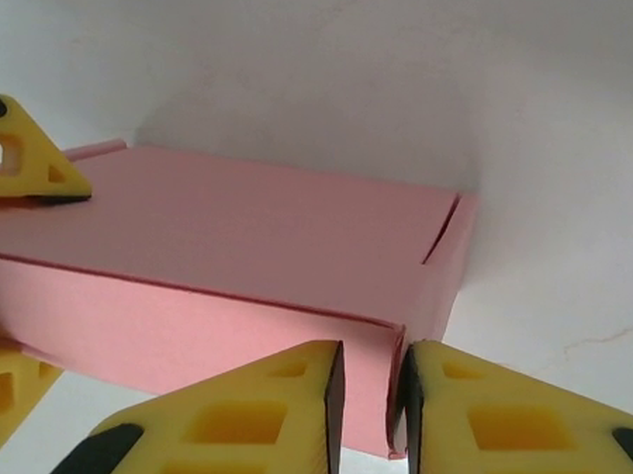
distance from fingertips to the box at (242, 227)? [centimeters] 6.5 cm
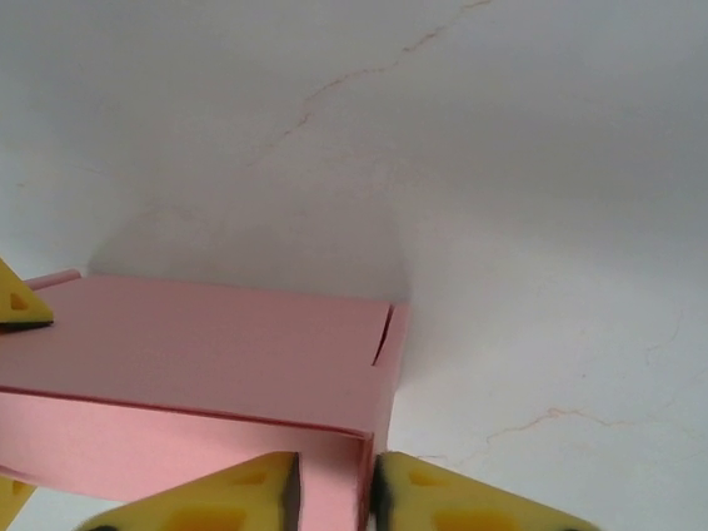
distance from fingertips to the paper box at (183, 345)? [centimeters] 6.4 cm
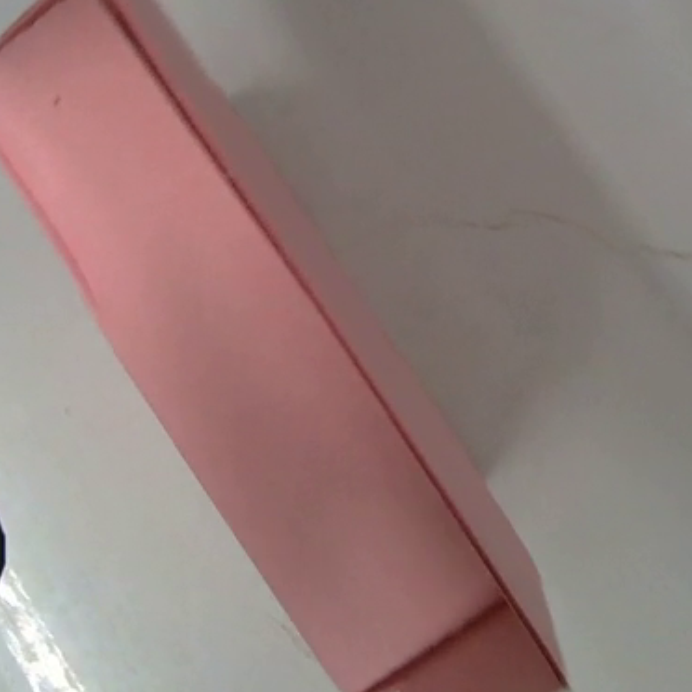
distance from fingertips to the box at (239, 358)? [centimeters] 5.3 cm
